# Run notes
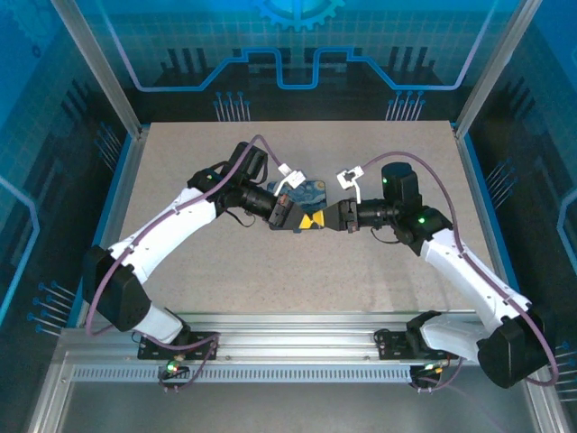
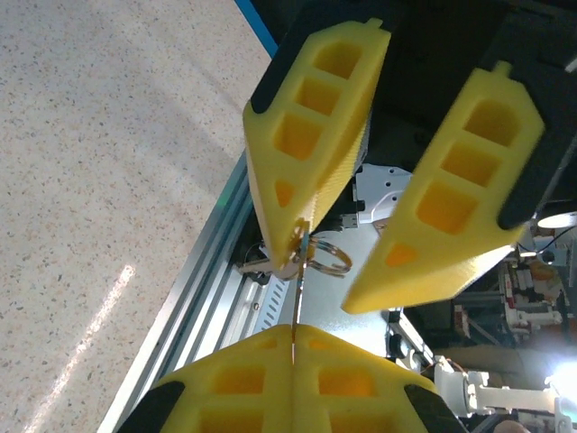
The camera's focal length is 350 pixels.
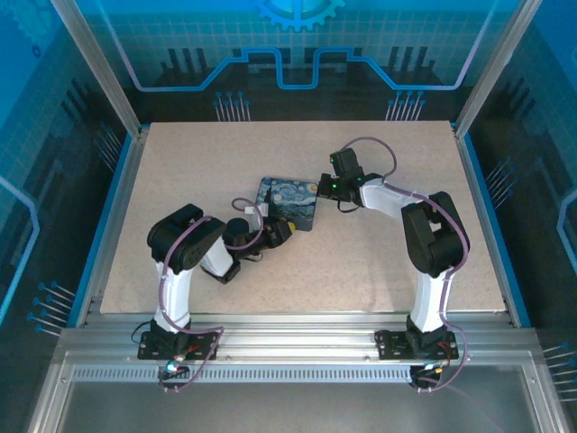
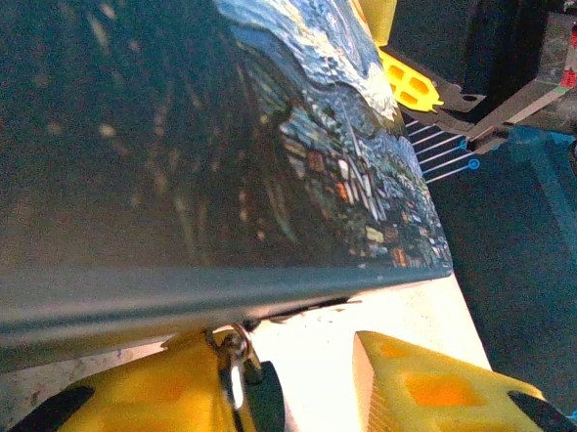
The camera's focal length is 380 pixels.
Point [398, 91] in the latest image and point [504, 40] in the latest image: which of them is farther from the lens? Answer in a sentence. Point [398, 91] in the latest image is the farther one.
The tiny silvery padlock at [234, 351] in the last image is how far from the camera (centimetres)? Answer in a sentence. The depth is 7.7 cm.
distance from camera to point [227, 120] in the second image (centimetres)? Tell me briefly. Looks like 48.3 cm.
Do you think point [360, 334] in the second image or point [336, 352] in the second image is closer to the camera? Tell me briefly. Point [336, 352] in the second image, I think.
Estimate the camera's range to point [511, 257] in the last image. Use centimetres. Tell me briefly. About 62.2 cm.
